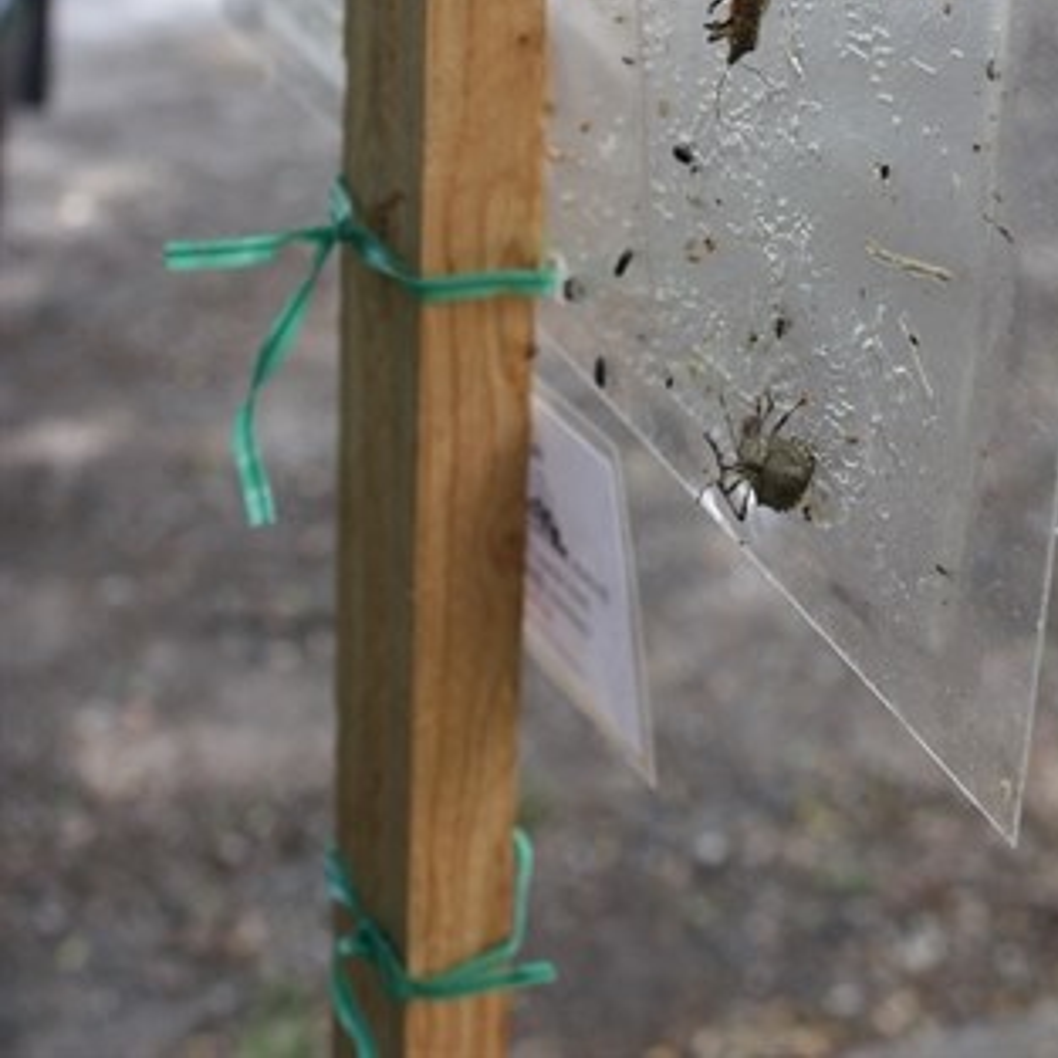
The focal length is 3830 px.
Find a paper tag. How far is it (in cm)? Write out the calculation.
Position in the image: (586, 579)
Edge pixels: (539, 387), (650, 782)
Size in the image = √((650 − 539)² + (782 − 387)²) = 410 px
Actual size ≈ 5.7 cm
Depth = focal length × actual size / size in the image = 3830 × 5.7 / 410 = 53.2 cm
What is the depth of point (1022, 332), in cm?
43.0
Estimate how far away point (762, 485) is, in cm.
46.6
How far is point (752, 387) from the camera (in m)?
0.469
